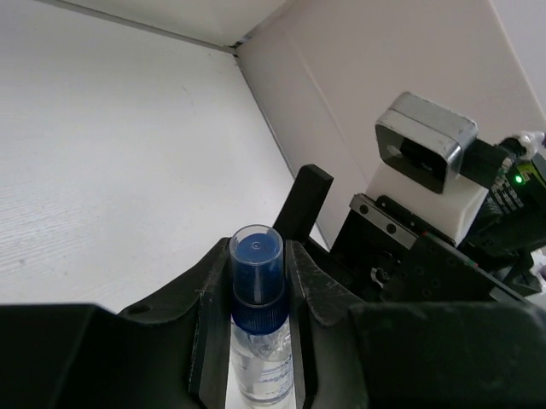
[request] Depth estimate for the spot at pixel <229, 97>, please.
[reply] Around 774 millimeters.
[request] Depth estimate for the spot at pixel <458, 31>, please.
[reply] Around 707 millimeters.
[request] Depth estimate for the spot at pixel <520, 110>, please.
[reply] Around 694 millimeters.
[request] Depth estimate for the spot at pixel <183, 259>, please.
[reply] Around 489 millimeters.
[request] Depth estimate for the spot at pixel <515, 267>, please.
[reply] Around 247 millimeters.
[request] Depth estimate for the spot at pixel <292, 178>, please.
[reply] Around 875 millimeters.
